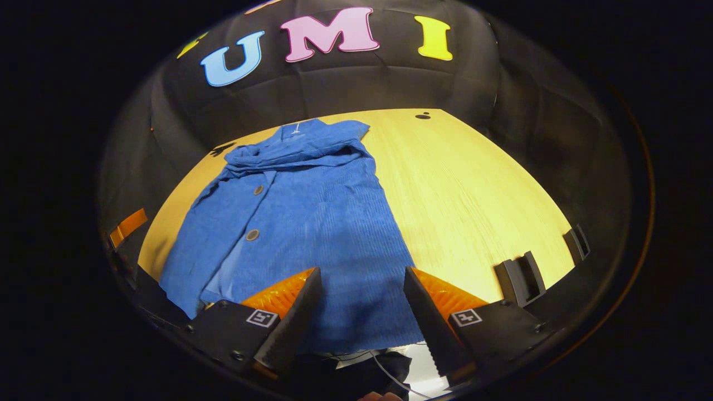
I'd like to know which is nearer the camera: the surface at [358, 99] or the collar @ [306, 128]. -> Closer: the collar @ [306, 128]
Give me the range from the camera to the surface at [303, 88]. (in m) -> Close to 0.527 m.
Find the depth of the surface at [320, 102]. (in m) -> Maybe 0.590 m.
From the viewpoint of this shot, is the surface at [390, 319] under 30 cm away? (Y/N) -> Y
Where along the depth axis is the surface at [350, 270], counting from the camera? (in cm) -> 17.9 cm, roughly.
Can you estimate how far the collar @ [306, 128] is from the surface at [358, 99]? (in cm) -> Close to 27.4 cm.
